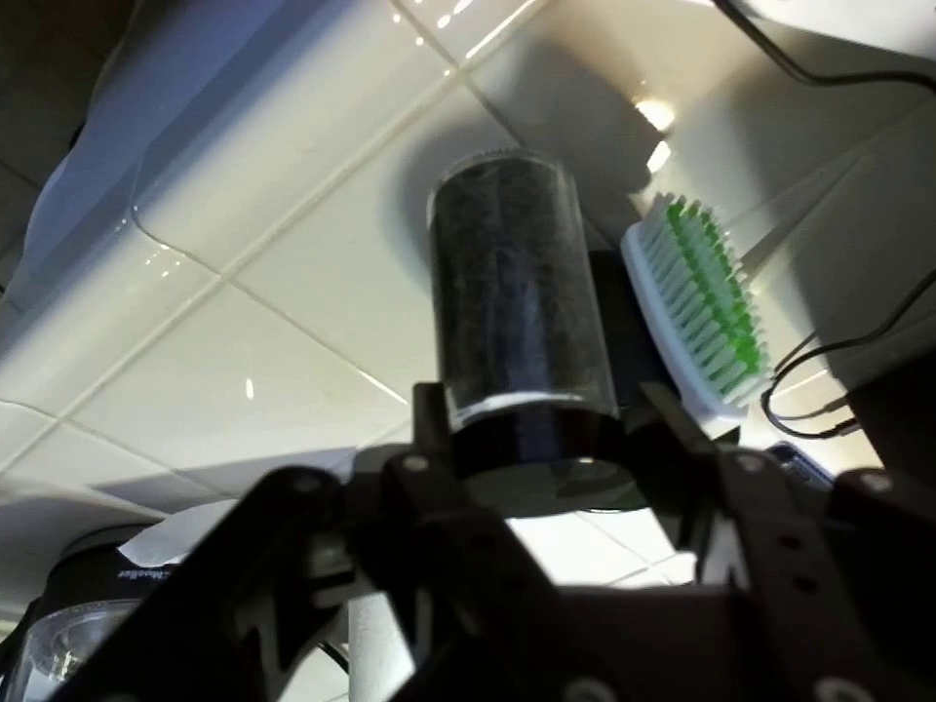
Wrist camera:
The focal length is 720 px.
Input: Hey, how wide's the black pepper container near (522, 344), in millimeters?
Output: 42 mm
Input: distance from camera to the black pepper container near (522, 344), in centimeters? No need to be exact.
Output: 17 cm
